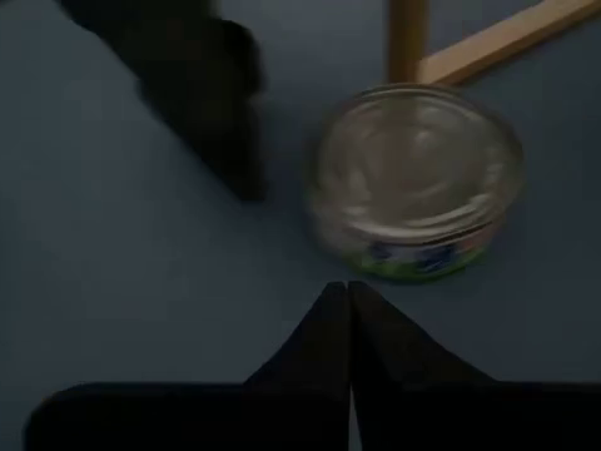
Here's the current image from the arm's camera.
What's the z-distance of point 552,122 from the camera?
Approximately 211 mm.
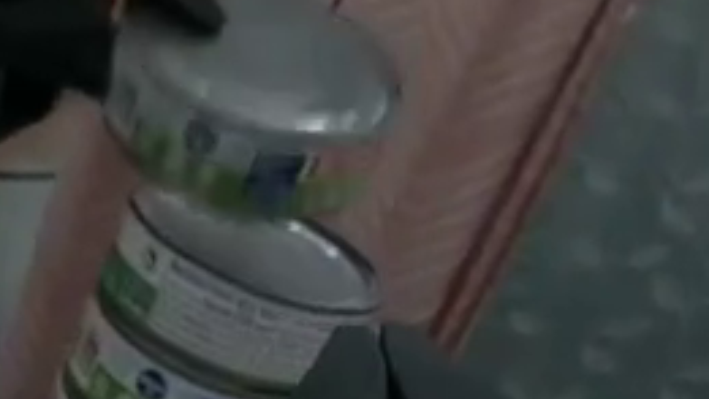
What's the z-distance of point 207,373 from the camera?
Approximately 241 mm.
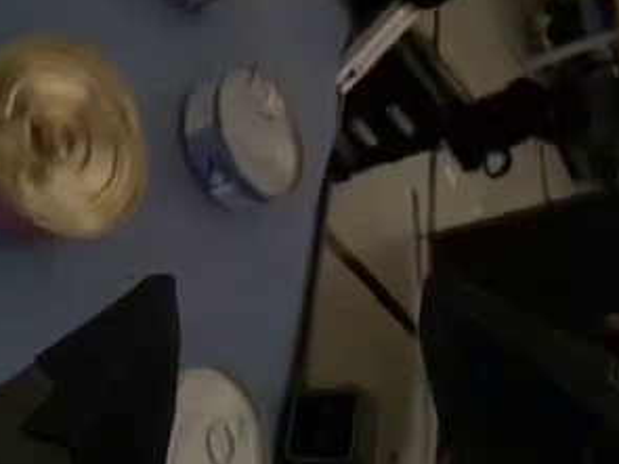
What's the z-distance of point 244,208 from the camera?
Approximately 420 mm.
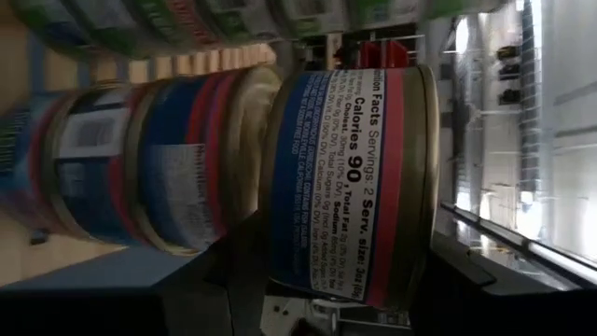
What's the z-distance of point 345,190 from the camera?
Approximately 79 mm.
